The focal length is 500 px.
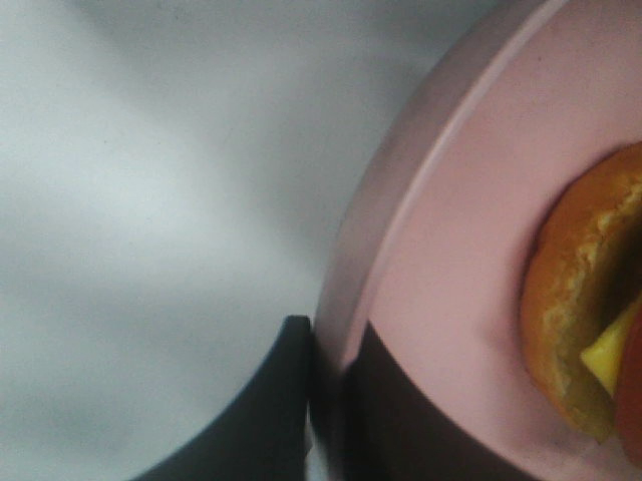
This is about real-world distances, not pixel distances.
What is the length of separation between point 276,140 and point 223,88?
0.03m

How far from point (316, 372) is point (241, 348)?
0.16 metres

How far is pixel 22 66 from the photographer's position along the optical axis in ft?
0.58

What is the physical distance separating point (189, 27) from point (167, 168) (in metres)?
0.06

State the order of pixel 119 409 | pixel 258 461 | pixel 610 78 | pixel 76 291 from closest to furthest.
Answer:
pixel 258 461 → pixel 610 78 → pixel 76 291 → pixel 119 409

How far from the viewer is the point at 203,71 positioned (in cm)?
20.7

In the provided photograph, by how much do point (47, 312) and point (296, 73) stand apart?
145mm

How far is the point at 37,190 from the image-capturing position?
0.623 ft

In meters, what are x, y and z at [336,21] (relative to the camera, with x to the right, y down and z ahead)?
(0.007, -0.091, 0.229)

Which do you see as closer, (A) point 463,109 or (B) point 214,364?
(A) point 463,109

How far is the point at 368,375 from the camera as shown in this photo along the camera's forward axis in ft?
0.29

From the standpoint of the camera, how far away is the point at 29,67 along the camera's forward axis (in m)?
0.18

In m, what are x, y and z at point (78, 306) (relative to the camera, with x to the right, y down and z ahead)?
(-0.100, 0.035, 0.208)

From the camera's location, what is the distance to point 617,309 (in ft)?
0.46

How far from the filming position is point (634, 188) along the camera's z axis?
0.444ft

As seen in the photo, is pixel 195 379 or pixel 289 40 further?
pixel 195 379

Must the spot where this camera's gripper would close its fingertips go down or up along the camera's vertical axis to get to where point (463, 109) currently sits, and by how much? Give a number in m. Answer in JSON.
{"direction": "up", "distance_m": 0.049}

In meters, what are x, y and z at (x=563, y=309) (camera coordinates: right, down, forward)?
(0.067, 0.024, 0.139)

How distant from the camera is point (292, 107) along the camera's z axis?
23.0 centimetres

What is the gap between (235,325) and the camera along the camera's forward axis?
247 millimetres

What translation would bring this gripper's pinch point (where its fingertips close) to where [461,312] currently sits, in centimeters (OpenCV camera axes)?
(3.8, -0.7, 1.5)

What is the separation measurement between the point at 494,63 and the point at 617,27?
0.205 ft

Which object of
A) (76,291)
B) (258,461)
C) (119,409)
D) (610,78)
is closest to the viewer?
(258,461)

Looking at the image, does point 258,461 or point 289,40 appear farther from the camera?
point 289,40

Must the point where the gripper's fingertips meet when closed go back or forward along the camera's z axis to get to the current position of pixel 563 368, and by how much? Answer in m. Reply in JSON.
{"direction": "forward", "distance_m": 0.019}

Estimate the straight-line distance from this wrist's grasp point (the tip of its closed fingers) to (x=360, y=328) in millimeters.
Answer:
34
